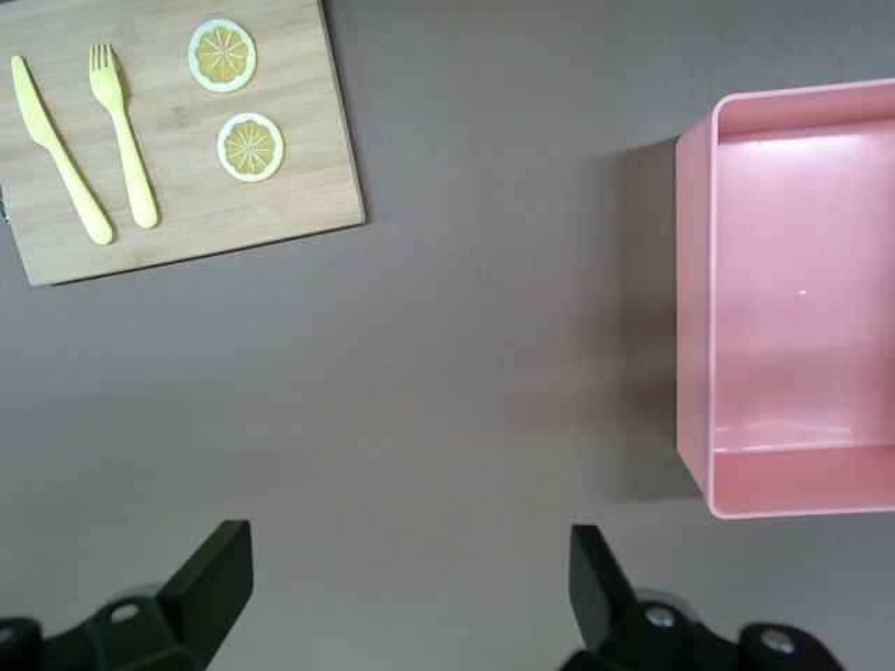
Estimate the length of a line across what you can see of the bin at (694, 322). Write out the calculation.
True span: about 32.2 cm
Edge pixels: (785, 91), (785, 515)
Span in the image = 515 - 91 = 424 px
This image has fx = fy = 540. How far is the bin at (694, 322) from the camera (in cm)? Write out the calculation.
Distance from the camera = focal length * true span / span in the image = 540 * 32.2 / 424 = 41.0 cm
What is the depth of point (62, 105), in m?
0.479
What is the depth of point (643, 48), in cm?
46.0
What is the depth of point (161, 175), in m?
0.488
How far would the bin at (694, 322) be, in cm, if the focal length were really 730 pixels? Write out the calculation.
Distance from the camera = focal length * true span / span in the image = 730 * 32.2 / 424 = 55.4 cm
